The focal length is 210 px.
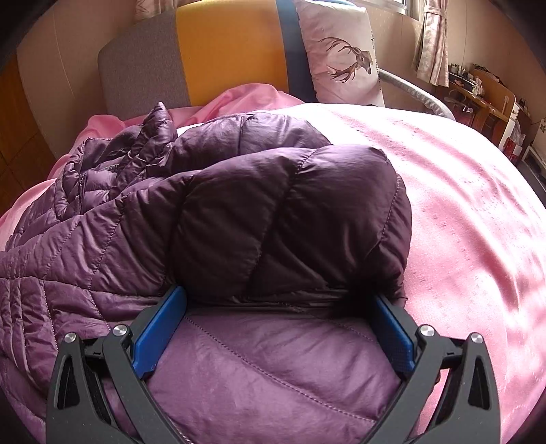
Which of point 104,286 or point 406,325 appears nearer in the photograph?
point 406,325

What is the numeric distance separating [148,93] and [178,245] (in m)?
0.831

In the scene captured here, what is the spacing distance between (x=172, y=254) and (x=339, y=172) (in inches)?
3.52

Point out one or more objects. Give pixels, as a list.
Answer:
- pink bedspread (470, 218)

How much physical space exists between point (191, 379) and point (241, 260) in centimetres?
5.6

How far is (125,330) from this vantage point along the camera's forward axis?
6.2cm

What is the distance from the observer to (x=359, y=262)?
83mm

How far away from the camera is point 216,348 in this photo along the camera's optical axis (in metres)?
0.079

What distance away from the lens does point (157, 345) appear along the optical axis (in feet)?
0.234

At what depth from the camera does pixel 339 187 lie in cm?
8.2

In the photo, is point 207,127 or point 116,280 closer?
point 116,280

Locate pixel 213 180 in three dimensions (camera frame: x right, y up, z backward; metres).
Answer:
(-0.027, 0.023, -0.093)

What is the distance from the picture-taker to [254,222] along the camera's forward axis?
0.089 meters

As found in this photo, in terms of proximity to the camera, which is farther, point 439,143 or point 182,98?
point 182,98

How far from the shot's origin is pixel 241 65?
0.591m

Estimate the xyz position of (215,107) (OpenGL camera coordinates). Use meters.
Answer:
(-0.191, 0.411, -0.601)

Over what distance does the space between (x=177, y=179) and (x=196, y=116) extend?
64.2cm

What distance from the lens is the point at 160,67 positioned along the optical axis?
52.3 centimetres
